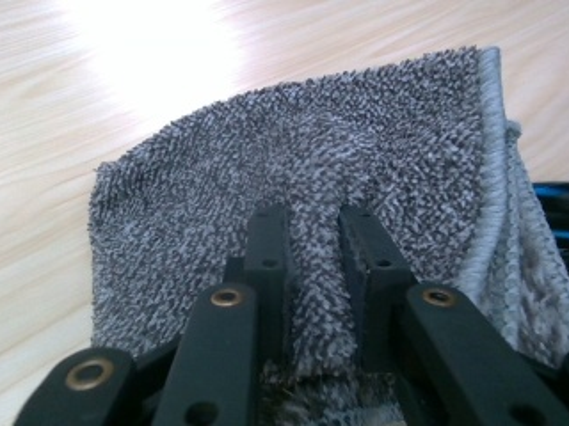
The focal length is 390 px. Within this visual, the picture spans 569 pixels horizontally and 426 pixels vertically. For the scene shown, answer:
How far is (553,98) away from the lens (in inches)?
8.08

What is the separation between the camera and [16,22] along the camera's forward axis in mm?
214

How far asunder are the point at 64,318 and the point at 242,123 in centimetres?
9.0

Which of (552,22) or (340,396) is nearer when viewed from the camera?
(340,396)

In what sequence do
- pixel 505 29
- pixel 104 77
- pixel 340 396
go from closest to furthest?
pixel 340 396
pixel 104 77
pixel 505 29

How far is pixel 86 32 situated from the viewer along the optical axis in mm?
212

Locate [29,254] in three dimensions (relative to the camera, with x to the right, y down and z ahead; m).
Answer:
(-0.094, 0.015, 0.138)

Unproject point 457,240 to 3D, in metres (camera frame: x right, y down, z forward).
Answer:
(0.040, 0.006, 0.090)

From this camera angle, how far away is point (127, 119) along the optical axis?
178 mm

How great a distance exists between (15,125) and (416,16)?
9.14 inches

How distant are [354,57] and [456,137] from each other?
12.8 centimetres

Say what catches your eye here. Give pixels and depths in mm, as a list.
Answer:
- grey terry towel (297,151): 115 mm

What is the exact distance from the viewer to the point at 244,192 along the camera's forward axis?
0.114 metres

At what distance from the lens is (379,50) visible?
22.0 cm

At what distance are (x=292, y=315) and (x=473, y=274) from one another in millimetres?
41

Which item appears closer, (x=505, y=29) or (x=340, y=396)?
(x=340, y=396)

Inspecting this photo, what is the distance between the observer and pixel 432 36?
0.230 metres

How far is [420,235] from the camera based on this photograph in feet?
0.309
